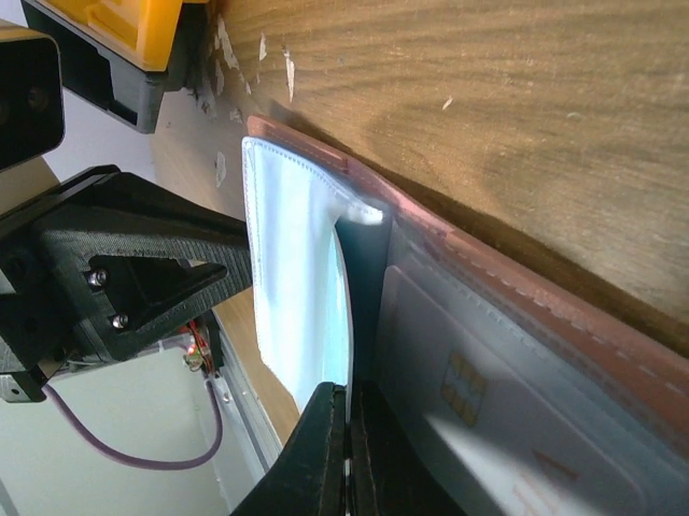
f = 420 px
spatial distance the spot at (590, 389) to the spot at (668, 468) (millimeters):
12
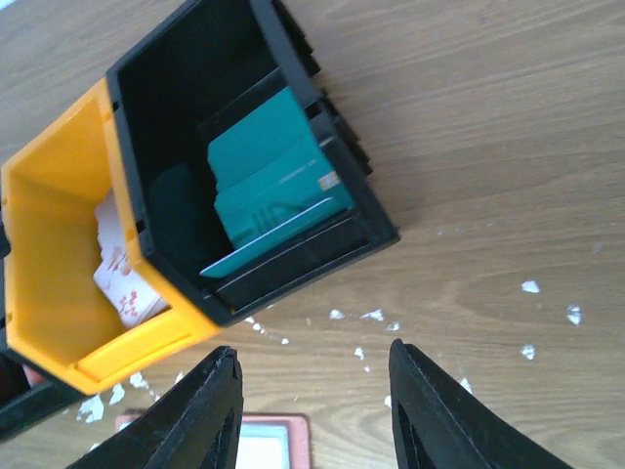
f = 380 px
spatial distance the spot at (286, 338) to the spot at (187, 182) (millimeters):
121
